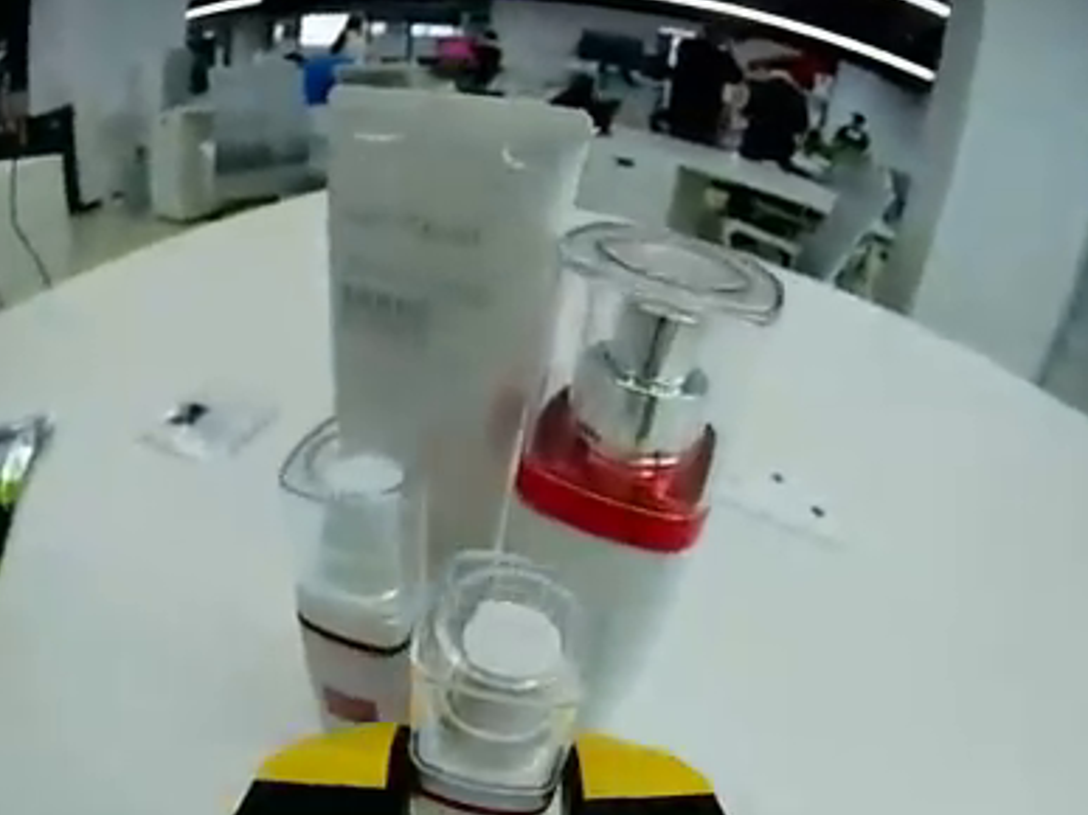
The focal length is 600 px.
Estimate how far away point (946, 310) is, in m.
1.821
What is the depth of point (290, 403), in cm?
34.4
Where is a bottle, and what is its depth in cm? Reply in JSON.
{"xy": [664, 310], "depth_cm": 9.2}
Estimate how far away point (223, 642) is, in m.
0.208
